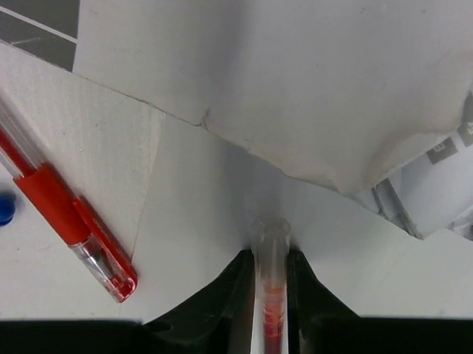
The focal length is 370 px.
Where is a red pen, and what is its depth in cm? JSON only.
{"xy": [70, 215], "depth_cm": 13.0}
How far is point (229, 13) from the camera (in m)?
0.085
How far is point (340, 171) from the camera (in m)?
0.095
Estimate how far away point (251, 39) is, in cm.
8.8
